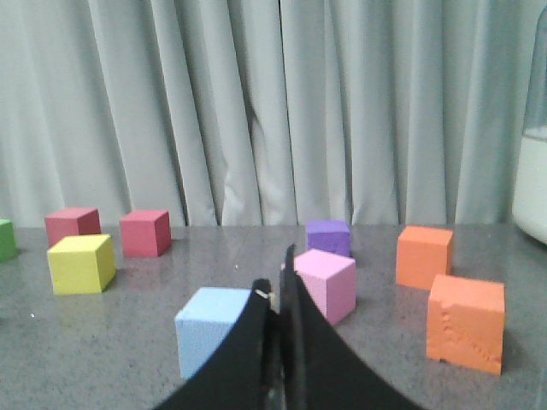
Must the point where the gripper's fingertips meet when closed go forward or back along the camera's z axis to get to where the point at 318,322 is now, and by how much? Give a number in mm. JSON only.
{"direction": "back", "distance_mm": 29}

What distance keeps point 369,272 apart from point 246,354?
1.767 feet

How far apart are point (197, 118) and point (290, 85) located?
0.186 meters

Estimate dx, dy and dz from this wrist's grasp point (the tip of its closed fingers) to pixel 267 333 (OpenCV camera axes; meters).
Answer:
(-0.004, -0.004, -0.032)

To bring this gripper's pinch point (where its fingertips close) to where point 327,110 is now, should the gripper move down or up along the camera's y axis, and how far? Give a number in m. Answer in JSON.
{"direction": "up", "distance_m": 0.184}

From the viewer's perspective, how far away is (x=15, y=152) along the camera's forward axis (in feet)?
2.742

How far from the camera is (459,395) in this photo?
348 mm

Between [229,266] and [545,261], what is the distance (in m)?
0.454

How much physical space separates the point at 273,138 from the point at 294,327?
704mm

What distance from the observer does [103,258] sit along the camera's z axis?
56.7 centimetres

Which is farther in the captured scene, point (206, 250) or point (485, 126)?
point (485, 126)

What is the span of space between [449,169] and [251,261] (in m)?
0.411

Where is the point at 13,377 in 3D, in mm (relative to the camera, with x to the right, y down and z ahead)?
(-237, 169, 390)

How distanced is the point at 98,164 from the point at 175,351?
0.511m

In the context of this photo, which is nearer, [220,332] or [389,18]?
[220,332]

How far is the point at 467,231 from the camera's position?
2.446 feet

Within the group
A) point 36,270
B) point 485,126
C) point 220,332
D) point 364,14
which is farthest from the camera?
point 485,126

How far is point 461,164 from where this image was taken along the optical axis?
765 millimetres

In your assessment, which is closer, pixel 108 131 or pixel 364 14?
pixel 364 14

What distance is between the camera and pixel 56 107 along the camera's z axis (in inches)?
31.42

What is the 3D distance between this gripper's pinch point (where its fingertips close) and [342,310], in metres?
0.370

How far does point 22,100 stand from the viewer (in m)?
0.814

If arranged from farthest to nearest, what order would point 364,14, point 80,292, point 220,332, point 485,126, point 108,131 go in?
1. point 108,131
2. point 485,126
3. point 364,14
4. point 80,292
5. point 220,332

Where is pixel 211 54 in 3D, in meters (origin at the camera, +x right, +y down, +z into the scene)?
(-0.105, -0.251, 0.751)

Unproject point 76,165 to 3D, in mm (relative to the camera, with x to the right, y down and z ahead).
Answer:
(-378, -58, 825)

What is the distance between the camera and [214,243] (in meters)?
0.730

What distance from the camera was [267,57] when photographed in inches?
29.32
